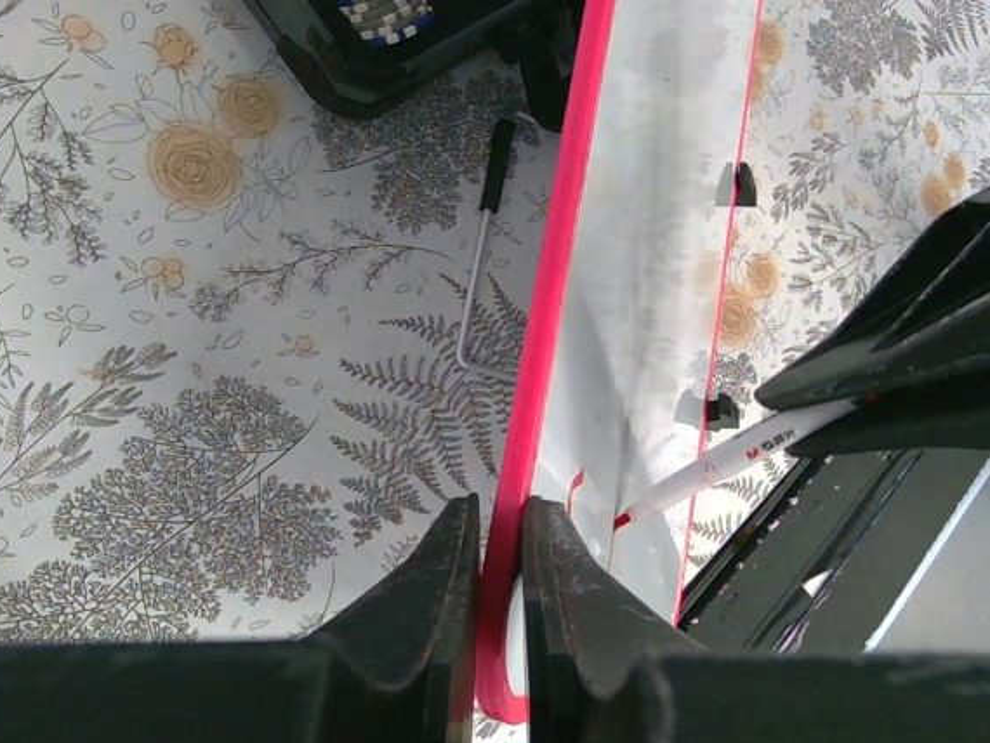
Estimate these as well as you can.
- L/R offset to the marker at 728,466: Right: 62 mm.
- depth of the marker at 728,466: 216 mm.
